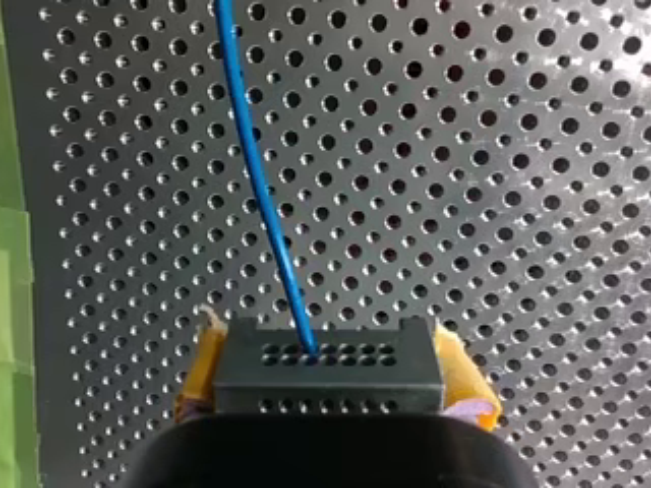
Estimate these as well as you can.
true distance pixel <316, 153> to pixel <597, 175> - 146 mm
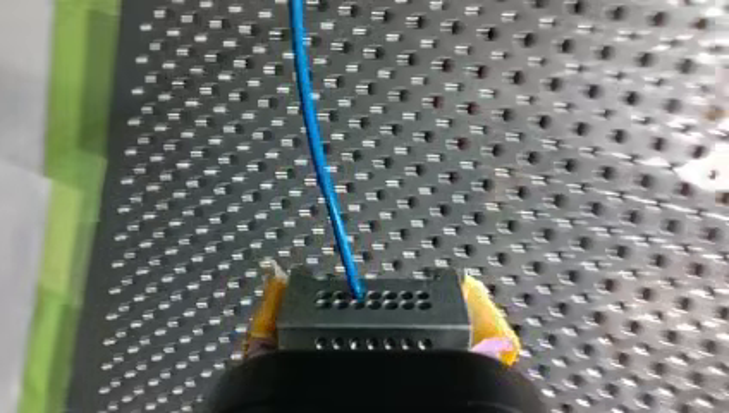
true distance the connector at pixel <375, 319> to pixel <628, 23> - 240 mm
